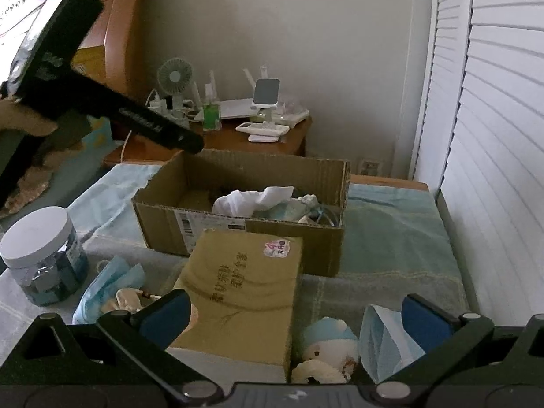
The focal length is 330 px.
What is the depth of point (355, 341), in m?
0.225
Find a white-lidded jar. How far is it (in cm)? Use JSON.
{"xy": [42, 253], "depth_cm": 25.5}
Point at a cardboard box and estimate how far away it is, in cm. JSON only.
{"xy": [241, 279], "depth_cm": 24.4}
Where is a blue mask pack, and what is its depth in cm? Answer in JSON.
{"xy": [116, 277], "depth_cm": 27.3}
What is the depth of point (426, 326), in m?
0.110
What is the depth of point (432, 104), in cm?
76.7
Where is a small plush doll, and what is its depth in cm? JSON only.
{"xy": [329, 343], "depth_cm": 21.7}
